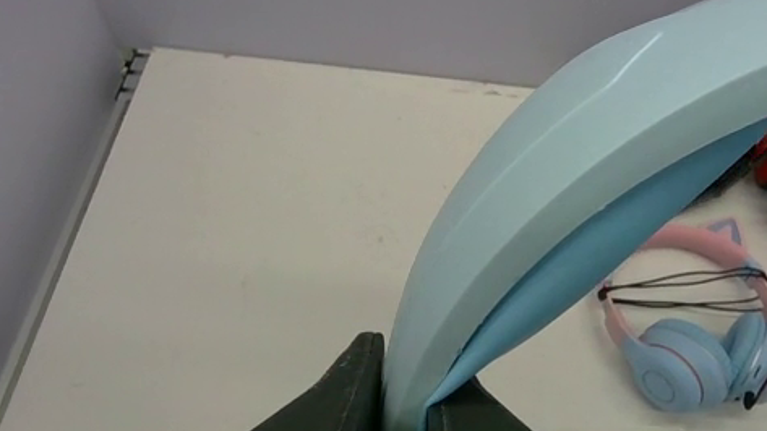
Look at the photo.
Input: From this photo, how wide is the blue ear cup at [680, 363], in inches?
Output: roughly 3.2 inches
Input: Which is further into the scene, the plain wide headband at [612, 148] or the blue ear cup at [680, 363]?
Output: The blue ear cup lies farther out.
